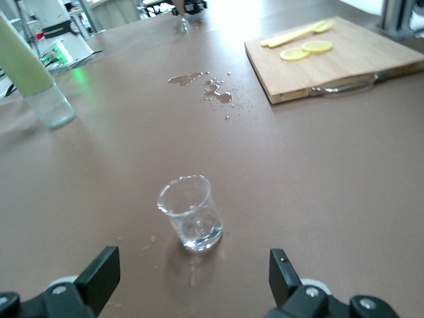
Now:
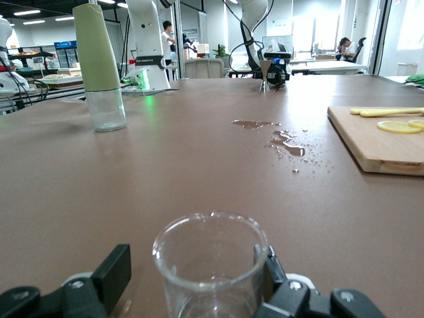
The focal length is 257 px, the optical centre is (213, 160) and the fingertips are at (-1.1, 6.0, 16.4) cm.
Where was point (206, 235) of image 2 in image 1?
[180, 189]
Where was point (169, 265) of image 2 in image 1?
[167, 210]
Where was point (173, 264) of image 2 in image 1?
[169, 209]
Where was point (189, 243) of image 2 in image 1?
[172, 196]
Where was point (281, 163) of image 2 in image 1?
[216, 114]
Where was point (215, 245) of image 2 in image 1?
[186, 192]
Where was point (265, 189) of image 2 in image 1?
[208, 140]
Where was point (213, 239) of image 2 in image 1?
[184, 189]
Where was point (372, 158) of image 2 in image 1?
[275, 93]
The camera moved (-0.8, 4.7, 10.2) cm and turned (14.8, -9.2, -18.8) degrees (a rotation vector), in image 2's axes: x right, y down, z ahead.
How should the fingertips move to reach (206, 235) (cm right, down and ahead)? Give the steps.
Match in image 1: (180, 189)
Lens distortion: small
Without the rotation = (180, 189) rotated by (-14.8, 9.2, 18.8) degrees = (201, 252)
Shift in y = 252 - 235 = 17 px
Pixels from centre = 252 - 160 = 92 px
Depth = (focal length * move down - pixels from centre * move ahead) / shift = (257 * 4.7 - 92 * 10.2) / 17 = (1207.9 - 938.4) / 17 = 269.5 / 17 = 15.9 cm
Right of the camera = (x - centre x) * depth / focal length = (206 - 213) * 15.9 / 257 = -0.4 cm
Down from the camera = (y - centre y) * depth / focal length = (235 - 160) * 15.9 / 257 = 4.6 cm
Offset = (right, down, depth) - fingertips = (-0.4, 4.6, 15.9) - (-1.1, 6.0, 16.4) = (0.7, -1.4, -0.5) cm
Is that point where the fingertips would close? maybe
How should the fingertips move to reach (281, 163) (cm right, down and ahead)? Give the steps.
Match in image 1: (216, 114)
Lens distortion: small
Without the rotation = (216, 114) rotated by (-14.8, 9.2, 18.8) degrees = (261, 190)
Shift in y = 190 - 163 = 27 px
Pixels from centre = 190 - 160 = 30 px
Depth = (focal length * move down - pixels from centre * move ahead) / shift = (257 * 4.7 - 30 * 10.2) / 27 = (1207.9 - 306) / 27 = 901.9 / 27 = 33.4 cm
Right of the camera = (x - centre x) * depth / focal length = (281 - 213) * 33.4 / 257 = 8.8 cm
Down from the camera = (y - centre y) * depth / focal length = (163 - 160) * 33.4 / 257 = 0.4 cm
Offset = (right, down, depth) - fingertips = (8.8, 0.4, 33.4) - (-1.1, 6.0, 16.4) = (9.9, -5.6, 17.0) cm
Is that point where the fingertips would close? no
